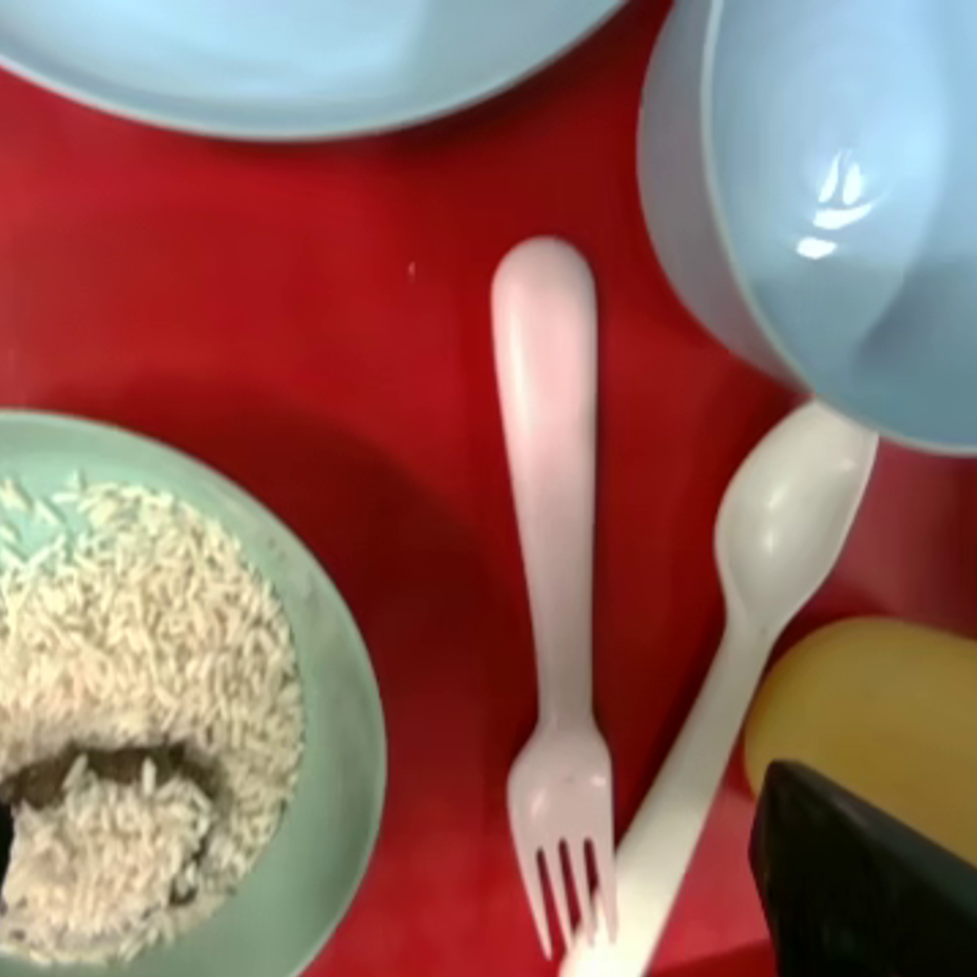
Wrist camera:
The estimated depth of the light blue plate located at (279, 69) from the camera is 16.3 centimetres.
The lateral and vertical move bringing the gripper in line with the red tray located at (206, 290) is 3.4 centimetres left and 3.1 centimetres up.
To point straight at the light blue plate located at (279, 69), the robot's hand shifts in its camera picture up.
